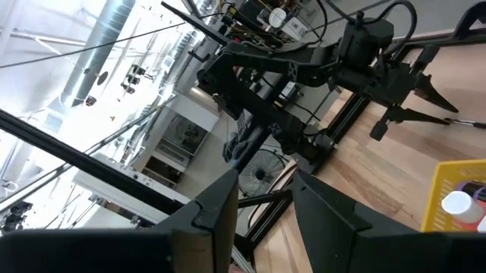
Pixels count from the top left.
To line up with the basket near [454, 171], the gripper must shift right.
In the pointing direction, the distance still to close between the jaws and the basket is 0.195 m.
